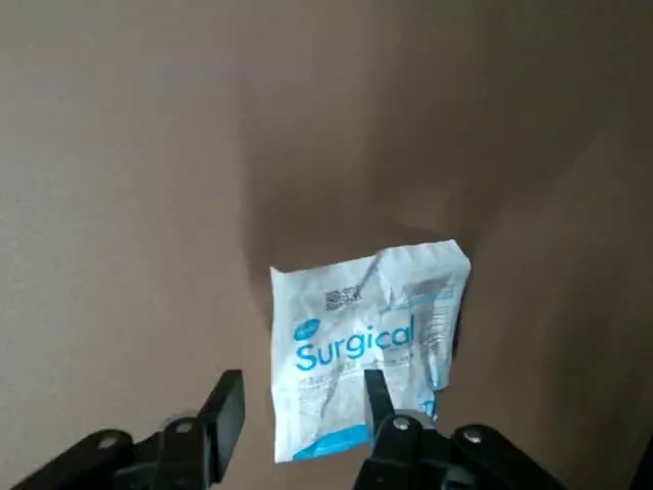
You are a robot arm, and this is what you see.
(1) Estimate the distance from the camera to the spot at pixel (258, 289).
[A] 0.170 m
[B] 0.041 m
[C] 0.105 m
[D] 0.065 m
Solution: A
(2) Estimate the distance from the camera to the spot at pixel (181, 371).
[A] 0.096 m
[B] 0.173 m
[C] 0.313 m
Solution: B
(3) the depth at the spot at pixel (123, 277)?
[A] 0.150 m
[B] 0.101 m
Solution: A
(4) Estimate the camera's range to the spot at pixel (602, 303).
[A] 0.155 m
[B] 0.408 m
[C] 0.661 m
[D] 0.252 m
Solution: D
